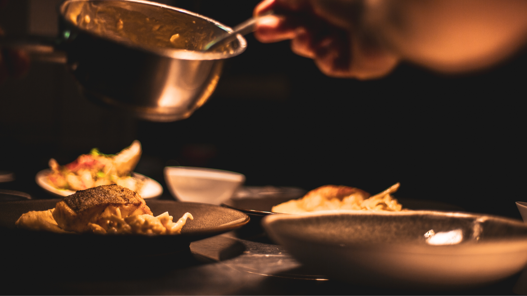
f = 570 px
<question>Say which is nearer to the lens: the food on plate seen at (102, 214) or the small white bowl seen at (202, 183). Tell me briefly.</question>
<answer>I'd say the food on plate.</answer>
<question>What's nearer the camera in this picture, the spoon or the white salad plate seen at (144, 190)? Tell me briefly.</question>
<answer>Looks like the spoon.</answer>
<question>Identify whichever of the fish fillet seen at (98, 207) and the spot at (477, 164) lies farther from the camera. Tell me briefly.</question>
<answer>The spot at (477, 164) is farther.</answer>
